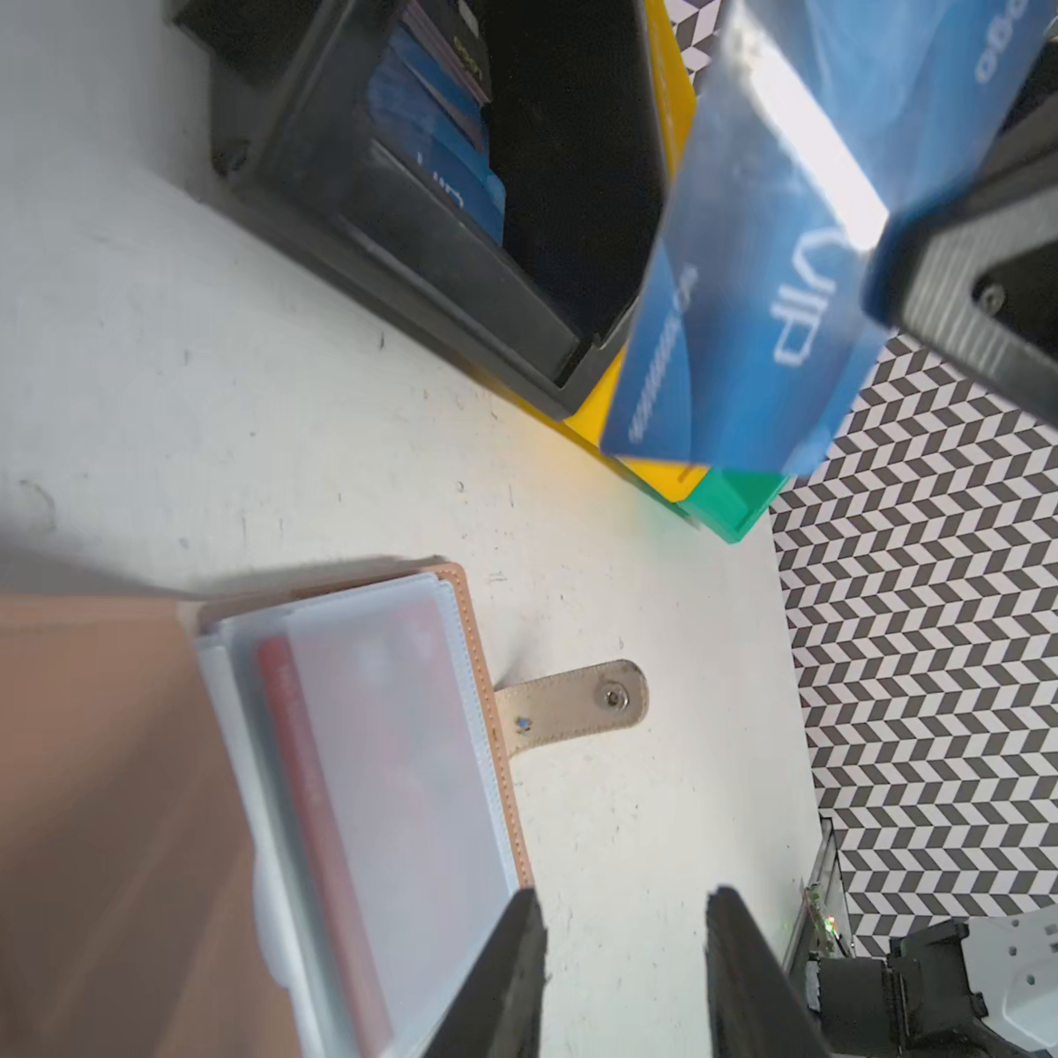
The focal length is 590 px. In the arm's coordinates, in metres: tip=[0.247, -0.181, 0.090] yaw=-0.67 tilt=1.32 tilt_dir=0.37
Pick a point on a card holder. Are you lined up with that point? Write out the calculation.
Card holder: pixel (24, 778)
Going straight down, the gripper lands at: (285, 905)
Error right in the image ~ -0.052 m
Error up in the image ~ 0.015 m
Image right, in the arm's axes = (cos(yaw), sin(yaw)) = (cos(-0.67), sin(-0.67)) = (0.784, -0.621)
Image up, in the arm's axes = (-sin(yaw), cos(yaw)) = (0.621, 0.784)
Move = error right * image right + error up * image up = -0.052 * (0.784, -0.621) + 0.015 * (0.621, 0.784) = (-0.031, 0.044) m
Target = tip + move = (0.247, -0.181) + (-0.031, 0.044) = (0.216, -0.137) m
Length of the move = sqrt((-0.031)**2 + 0.044**2) = 0.054 m
Lined up (within 0.02 m)? 0.054 >= 0.02, so no
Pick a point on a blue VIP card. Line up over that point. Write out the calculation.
Blue VIP card: pixel (738, 302)
Going straight down, the gripper lands at: (285, 905)
Error right in the image ~ -0.026 m (as if seen from straight overhead; perspective puts the point's pixel right of the landing spot)
Error up in the image ~ 0.083 m
Image right, in the arm's axes = (cos(yaw), sin(yaw)) = (cos(-0.67), sin(-0.67)) = (0.784, -0.621)
Image up, in the arm's axes = (-sin(yaw), cos(yaw)) = (0.621, 0.784)
Move = error right * image right + error up * image up = -0.026 * (0.784, -0.621) + 0.083 * (0.621, 0.784) = (0.031, 0.081) m
Target = tip + move = (0.247, -0.181) + (0.031, 0.081) = (0.278, -0.100) m
Length of the move = sqrt(0.031**2 + 0.081**2) = 0.087 m
Lined up before the move (within 0.02 m)? 0.087 >= 0.02, so no
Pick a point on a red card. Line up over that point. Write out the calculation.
Red card: pixel (346, 778)
Going straight down, the gripper lands at: (285, 905)
Error right in the image ~ 0.006 m
Error up in the image ~ 0.025 m
Image right, in the arm's axes = (cos(yaw), sin(yaw)) = (cos(-0.67), sin(-0.67)) = (0.784, -0.621)
Image up, in the arm's axes = (-sin(yaw), cos(yaw)) = (0.621, 0.784)
Move = error right * image right + error up * image up = 0.006 * (0.784, -0.621) + 0.025 * (0.621, 0.784) = (0.020, 0.016) m
Target = tip + move = (0.247, -0.181) + (0.020, 0.016) = (0.267, -0.165) m
Length of the move = sqrt(0.020**2 + 0.016**2) = 0.026 m
Lined up before the move (within 0.02 m)? 0.026 >= 0.02, so no
